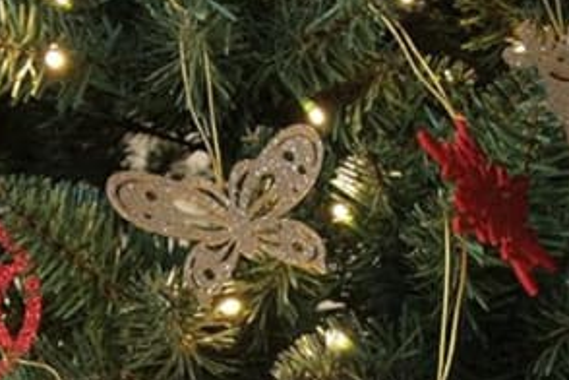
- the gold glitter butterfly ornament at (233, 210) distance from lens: 47.2 inches
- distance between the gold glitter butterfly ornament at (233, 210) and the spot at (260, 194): 0.5 inches
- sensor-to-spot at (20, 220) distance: 47.8 inches
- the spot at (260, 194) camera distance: 47.0 inches
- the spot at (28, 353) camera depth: 49.4 inches
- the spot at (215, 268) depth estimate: 47.1 inches
